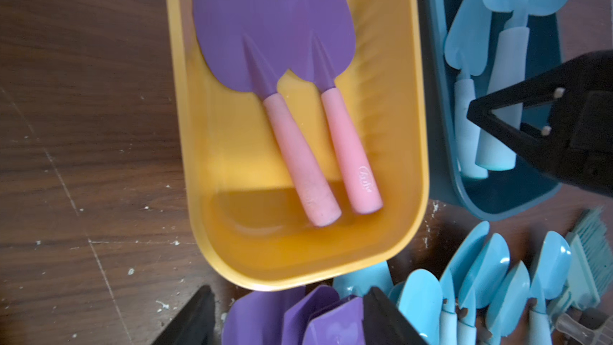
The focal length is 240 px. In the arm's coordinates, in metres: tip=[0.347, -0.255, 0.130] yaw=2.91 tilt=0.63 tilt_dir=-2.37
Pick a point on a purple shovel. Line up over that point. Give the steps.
Purple shovel: at (247, 29)
Going straight down, the gripper lands at: (237, 219)
Error right in the picture ≈ 0.005 m
Error up in the picture ≈ 0.142 m
Picture right, in the arm's axes = (cos(yaw), sin(yaw)) = (cos(2.91), sin(2.91)) = (-0.973, 0.230)
Picture up, in the arm's axes = (-sin(yaw), cos(yaw)) = (-0.230, -0.973)
Move = error right × picture right + error up × picture up = 0.005 × (-0.973, 0.230) + 0.142 × (-0.230, -0.973) = (-0.038, -0.137) m
Goal = tip + move = (0.347, -0.255) + (-0.038, -0.137) = (0.309, -0.392) m
Length of the move = √((-0.038)² + (-0.137)²) = 0.142 m
Lined up to begin with (within 0.02 m)? 0.142 ≥ 0.02, so no
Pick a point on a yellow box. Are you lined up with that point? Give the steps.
Yellow box: at (387, 104)
Going straight down, the gripper lands at: (237, 219)
Error right in the picture ≈ 0.117 m
Error up in the picture ≈ 0.088 m
Picture right, in the arm's axes = (cos(yaw), sin(yaw)) = (cos(2.91), sin(2.91)) = (-0.973, 0.230)
Picture up, in the arm's axes = (-sin(yaw), cos(yaw)) = (-0.230, -0.973)
Move = error right × picture right + error up × picture up = 0.117 × (-0.973, 0.230) + 0.088 × (-0.230, -0.973) = (-0.134, -0.059) m
Goal = tip + move = (0.347, -0.255) + (-0.134, -0.059) = (0.213, -0.314) m
Length of the move = √((-0.134)² + (-0.059)²) = 0.146 m
Lined up (within 0.02 m)? 0.146 ≥ 0.02, so no
